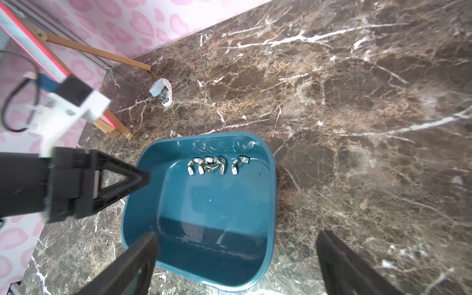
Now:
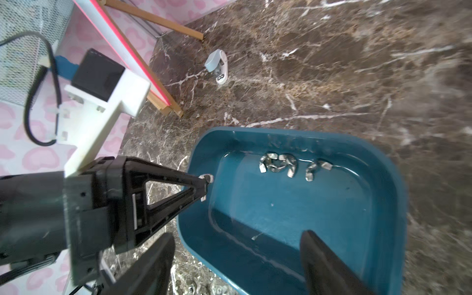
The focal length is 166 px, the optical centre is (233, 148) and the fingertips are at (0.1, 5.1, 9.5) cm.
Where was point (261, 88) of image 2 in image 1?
[199, 107]
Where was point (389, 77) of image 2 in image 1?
[278, 93]
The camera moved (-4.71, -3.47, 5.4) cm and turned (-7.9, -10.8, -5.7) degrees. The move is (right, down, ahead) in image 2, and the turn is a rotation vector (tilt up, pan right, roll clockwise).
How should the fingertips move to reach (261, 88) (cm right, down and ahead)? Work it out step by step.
In image 1: (199, 107)
Lens distortion: small
With the camera's turn undone = (199, 107) rotated by (7.9, 10.8, 5.7) degrees = (235, 81)
Parallax in x = 235 − 261 = -26 px
Pixels from centre = 235 − 233 = 2 px
Depth = (focal length × move right − pixels from centre × move ahead) / parallax = (166 × (-4.71) − 2 × 5.4) / (-26) = (-781.86 − 10.8) / (-26) = -792.66 / (-26) = 30.5 cm
Right of the camera ≈ 5.2 cm
Down from the camera ≈ -10.3 cm
From the fingertips = (right, down, depth) − fingertips = (5.2, -10.3, 30.5) − (0.1, 5.1, 9.5) = (5.1, -15.4, 21.0) cm
Between the fingers? no
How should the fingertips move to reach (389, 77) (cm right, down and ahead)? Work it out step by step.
In image 1: (278, 93)
Lens distortion: small
With the camera's turn undone = (278, 93) rotated by (7.9, 10.8, 5.7) degrees = (325, 68)
Parallax in x = 325 − 389 = -64 px
Pixels from centre = 325 − 233 = 92 px
Depth = (focal length × move right − pixels from centre × move ahead) / parallax = (166 × (-4.71) − 92 × 5.4) / (-64) = (-781.86 − 496.8) / (-64) = -1278.66 / (-64) = 20.0 cm
Right of the camera ≈ 18.9 cm
Down from the camera ≈ -8.0 cm
From the fingertips = (right, down, depth) − fingertips = (18.9, -8.0, 20.0) − (0.1, 5.1, 9.5) = (18.8, -13.1, 10.5) cm
Between the fingers? no
